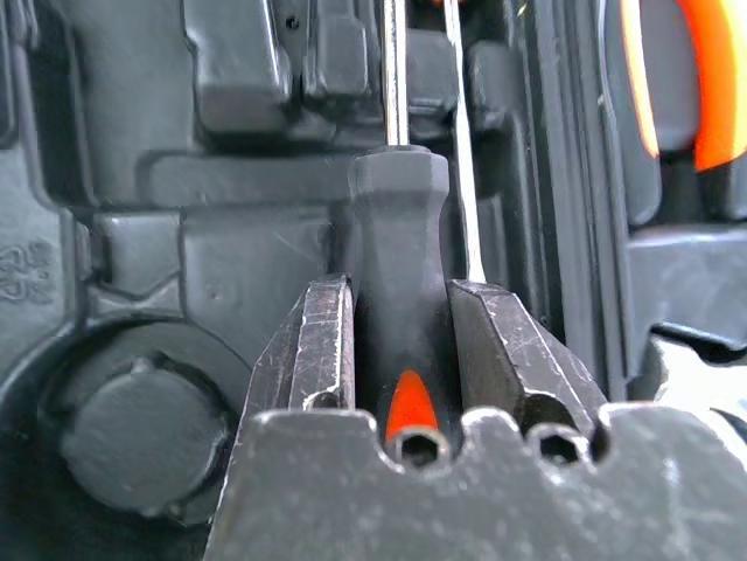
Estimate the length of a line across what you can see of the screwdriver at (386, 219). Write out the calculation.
Real size ≈ 1.6 cm
Opposite edges: (357, 221), (439, 216)
Size in pixels = √((439 - 357)² + (221 - 216)²) = 82 px
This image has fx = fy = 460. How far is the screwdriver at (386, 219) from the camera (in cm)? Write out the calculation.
Depth = focal length × real size / size in pixels = 460 × 1.6 / 82 = 9.0 cm
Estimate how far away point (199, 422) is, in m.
0.092
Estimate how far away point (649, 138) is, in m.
0.130
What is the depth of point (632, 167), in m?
0.128
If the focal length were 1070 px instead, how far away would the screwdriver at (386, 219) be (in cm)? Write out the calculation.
Depth = focal length × real size / size in pixels = 1070 × 1.6 / 82 = 20.9 cm
